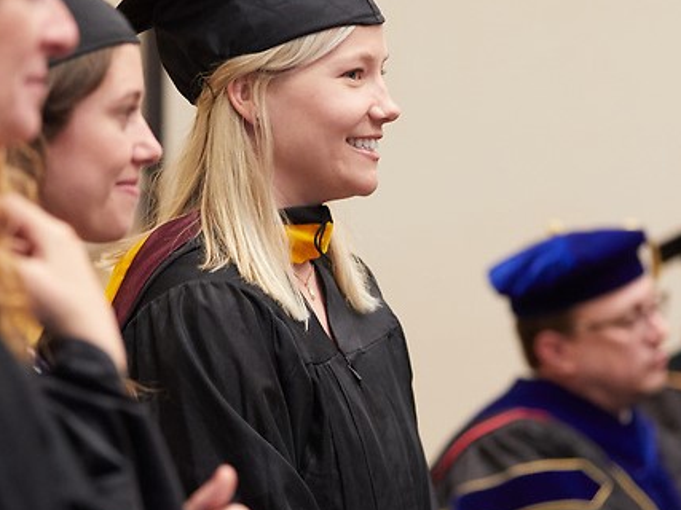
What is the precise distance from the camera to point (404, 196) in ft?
41.0

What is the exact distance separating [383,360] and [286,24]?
0.55 metres

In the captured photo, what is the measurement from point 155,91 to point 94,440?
28.0 feet

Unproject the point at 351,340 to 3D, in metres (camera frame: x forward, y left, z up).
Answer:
(5.92, -0.02, -0.13)

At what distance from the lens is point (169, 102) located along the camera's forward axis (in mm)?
11710

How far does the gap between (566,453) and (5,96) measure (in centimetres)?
592

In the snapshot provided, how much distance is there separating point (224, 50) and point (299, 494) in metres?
0.89

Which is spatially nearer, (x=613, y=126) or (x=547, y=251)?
(x=547, y=251)

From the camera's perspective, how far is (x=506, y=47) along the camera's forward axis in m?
12.9

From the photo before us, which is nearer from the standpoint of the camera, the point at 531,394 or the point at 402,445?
the point at 402,445

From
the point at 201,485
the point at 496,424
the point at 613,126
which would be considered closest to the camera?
the point at 201,485

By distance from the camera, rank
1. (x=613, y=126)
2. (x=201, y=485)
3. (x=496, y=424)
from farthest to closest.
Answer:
1. (x=613, y=126)
2. (x=496, y=424)
3. (x=201, y=485)

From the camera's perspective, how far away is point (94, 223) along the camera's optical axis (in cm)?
490

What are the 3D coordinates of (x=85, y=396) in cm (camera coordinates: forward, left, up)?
(328, 22, -12)

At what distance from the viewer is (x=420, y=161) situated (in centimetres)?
1254

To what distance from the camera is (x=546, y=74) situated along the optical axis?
1304 centimetres

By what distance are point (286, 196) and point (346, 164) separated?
0.39 ft

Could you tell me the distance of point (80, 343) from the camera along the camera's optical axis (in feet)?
11.0

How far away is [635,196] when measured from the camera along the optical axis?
1334 cm

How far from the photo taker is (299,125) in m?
5.88

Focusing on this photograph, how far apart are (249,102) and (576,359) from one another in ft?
11.6

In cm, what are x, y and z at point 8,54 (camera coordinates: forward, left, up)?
(319, 28, 17)
